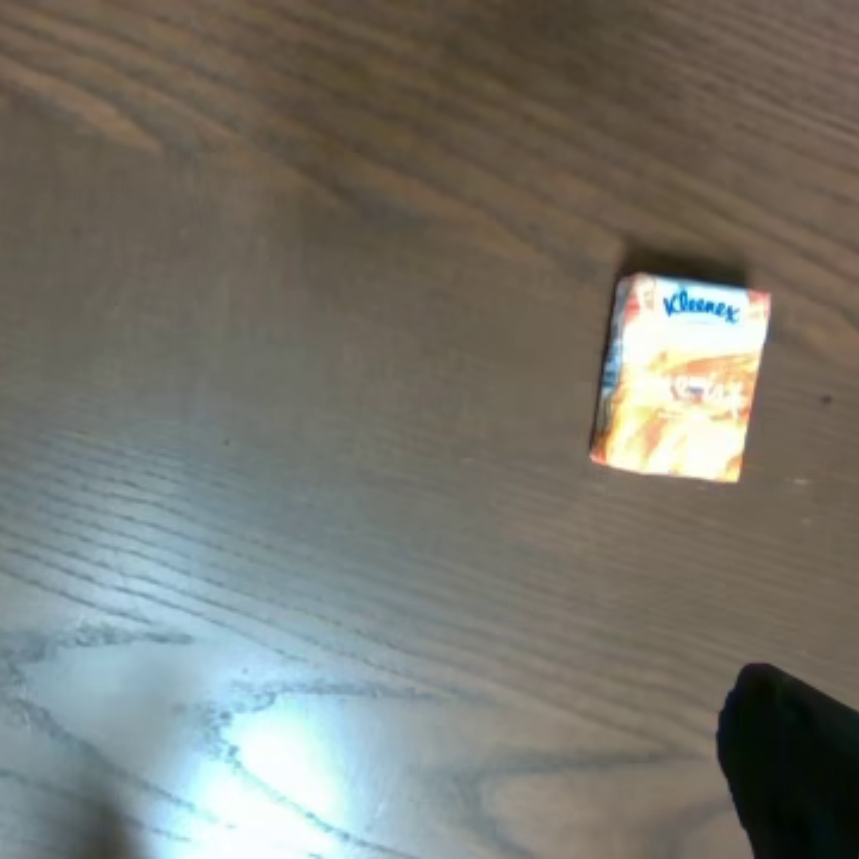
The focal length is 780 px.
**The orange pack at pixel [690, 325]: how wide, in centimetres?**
approximately 5.7 centimetres

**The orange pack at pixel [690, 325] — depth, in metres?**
approximately 0.292 metres

